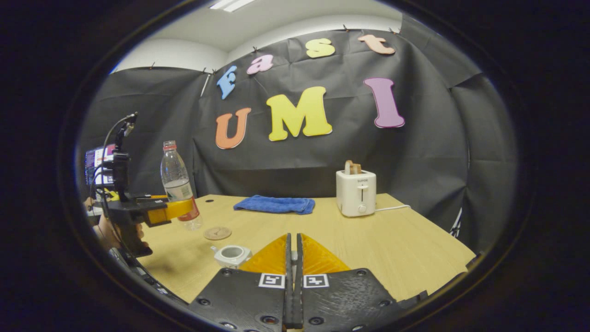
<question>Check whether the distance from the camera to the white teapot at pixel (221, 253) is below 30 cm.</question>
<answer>yes</answer>
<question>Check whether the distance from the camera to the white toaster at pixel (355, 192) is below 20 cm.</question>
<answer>no</answer>
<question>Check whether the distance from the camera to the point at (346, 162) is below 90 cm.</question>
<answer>yes</answer>
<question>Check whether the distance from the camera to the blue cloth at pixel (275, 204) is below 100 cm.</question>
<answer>yes</answer>
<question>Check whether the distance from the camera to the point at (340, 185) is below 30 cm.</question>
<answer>no</answer>
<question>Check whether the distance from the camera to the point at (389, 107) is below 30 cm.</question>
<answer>no</answer>
